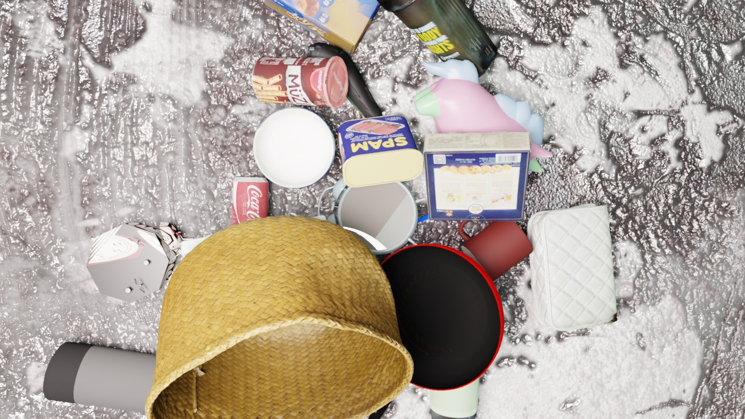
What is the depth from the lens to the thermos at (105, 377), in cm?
78.0
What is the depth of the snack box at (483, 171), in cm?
77.6
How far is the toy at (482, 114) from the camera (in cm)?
79.9
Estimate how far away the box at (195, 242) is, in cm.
76.5
